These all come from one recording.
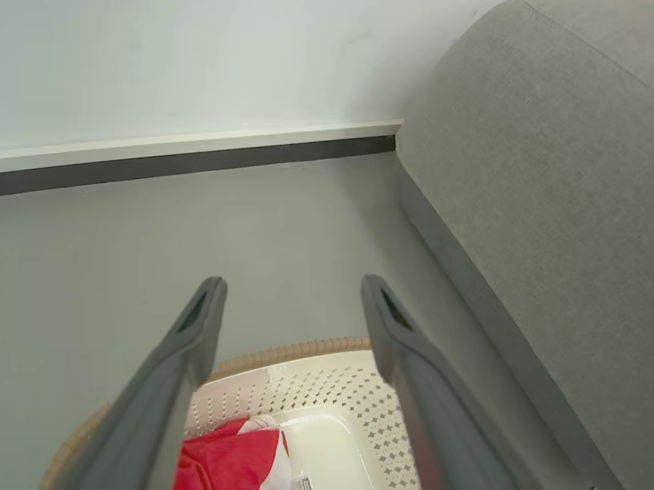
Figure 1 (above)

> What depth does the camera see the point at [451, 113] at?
42.6 centimeters
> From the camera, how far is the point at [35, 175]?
40.4 centimeters
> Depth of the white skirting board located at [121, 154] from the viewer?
44.0 centimeters
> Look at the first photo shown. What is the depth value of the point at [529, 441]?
43.1 centimeters
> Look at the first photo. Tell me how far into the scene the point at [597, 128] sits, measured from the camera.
31.3 centimeters
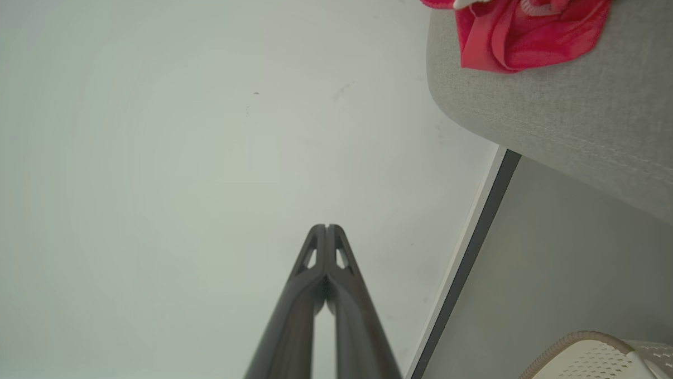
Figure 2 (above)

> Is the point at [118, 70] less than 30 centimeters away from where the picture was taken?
no
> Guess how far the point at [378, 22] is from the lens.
51.3 centimeters
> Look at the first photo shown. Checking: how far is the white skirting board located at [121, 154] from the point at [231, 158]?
16.9 centimeters
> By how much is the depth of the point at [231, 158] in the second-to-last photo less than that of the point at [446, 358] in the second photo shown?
27.4 centimeters
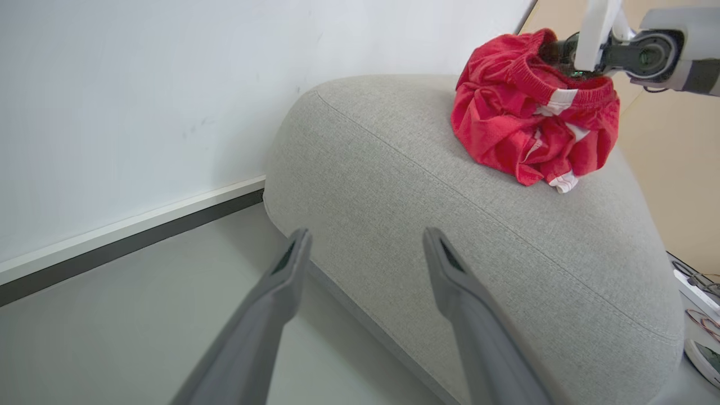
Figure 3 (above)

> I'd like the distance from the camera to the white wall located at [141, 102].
33.6 centimeters
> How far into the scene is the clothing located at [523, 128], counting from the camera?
29.2 centimeters
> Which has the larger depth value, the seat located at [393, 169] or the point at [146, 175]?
the point at [146, 175]
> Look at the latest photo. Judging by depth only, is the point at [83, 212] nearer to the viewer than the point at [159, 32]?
no
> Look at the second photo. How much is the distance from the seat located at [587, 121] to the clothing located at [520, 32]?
7.0 centimeters
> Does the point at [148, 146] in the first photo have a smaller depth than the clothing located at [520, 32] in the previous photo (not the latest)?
no
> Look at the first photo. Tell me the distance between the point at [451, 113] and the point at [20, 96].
50.6 centimeters
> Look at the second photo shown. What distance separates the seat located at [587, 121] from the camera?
17.2 centimeters
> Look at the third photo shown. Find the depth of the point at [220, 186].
53.1 centimeters
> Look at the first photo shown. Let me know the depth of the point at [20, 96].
33.3 centimeters
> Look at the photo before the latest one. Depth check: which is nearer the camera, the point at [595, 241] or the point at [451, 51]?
the point at [451, 51]
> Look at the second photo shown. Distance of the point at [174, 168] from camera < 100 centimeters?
yes
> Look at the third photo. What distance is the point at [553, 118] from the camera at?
29.2 centimeters
